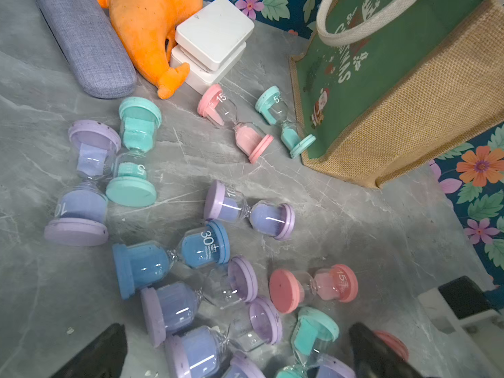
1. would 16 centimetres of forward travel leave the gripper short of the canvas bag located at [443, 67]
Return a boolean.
true
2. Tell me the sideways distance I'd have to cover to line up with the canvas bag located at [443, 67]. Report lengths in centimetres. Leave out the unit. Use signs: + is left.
-20.7
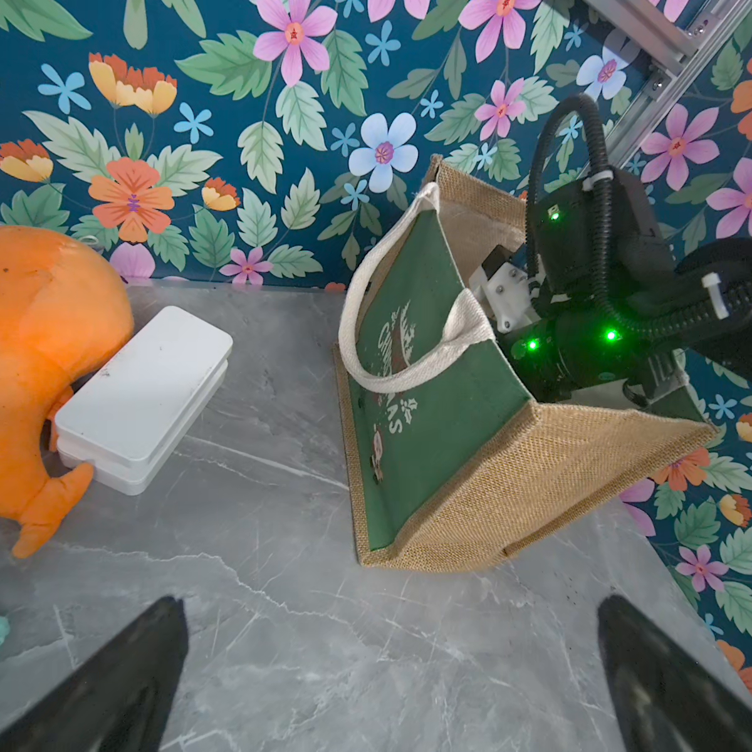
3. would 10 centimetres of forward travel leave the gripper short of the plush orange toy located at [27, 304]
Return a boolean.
true
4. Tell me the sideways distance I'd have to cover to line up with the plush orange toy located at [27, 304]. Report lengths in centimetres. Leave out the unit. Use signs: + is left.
25.3
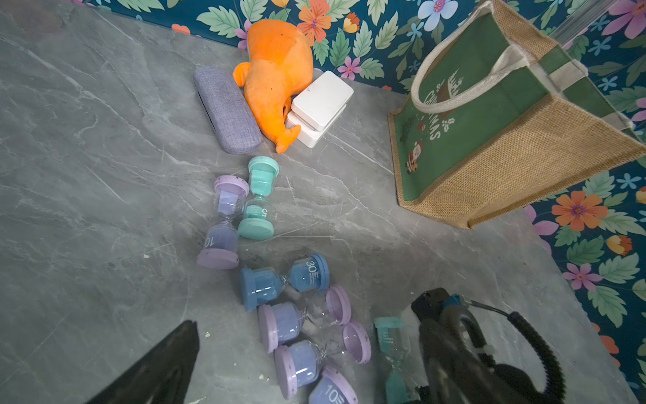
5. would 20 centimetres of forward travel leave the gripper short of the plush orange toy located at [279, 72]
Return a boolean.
true
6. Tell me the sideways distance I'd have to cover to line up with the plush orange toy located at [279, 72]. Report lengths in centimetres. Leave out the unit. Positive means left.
5.2
